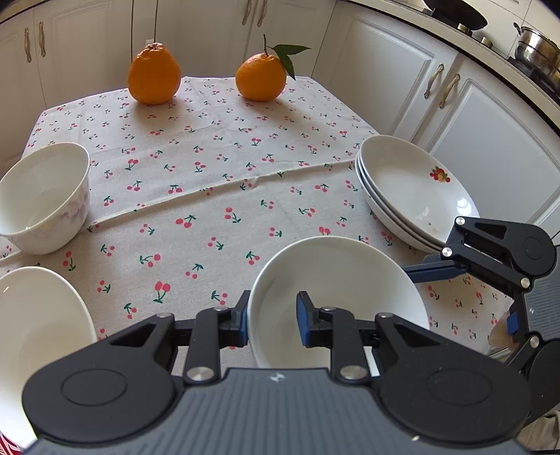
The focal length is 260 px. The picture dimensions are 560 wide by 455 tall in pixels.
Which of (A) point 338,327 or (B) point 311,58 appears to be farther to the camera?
(B) point 311,58

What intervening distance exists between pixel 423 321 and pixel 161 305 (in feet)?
0.585

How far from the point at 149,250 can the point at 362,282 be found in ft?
0.545

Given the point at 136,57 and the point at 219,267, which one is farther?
the point at 136,57

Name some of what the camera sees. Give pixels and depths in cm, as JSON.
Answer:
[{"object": "cherry-print tablecloth", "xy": [217, 196], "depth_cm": 24.4}]

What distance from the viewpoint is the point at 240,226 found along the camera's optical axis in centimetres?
23.0

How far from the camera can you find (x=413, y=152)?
324 mm

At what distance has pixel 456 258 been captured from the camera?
0.146m

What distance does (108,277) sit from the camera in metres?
0.171

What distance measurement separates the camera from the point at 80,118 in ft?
0.900

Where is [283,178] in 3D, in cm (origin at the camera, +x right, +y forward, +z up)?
(0.7, 28.0, 6.2)

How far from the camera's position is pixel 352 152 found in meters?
0.352

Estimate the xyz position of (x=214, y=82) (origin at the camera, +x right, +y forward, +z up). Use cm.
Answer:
(-11.4, 40.0, 27.6)

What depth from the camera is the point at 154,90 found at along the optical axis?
0.294 metres

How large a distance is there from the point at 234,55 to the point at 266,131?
83.9 centimetres

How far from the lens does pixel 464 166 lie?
2.182 feet

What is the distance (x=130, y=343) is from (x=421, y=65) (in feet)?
3.282

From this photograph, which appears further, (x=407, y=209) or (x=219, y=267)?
(x=407, y=209)
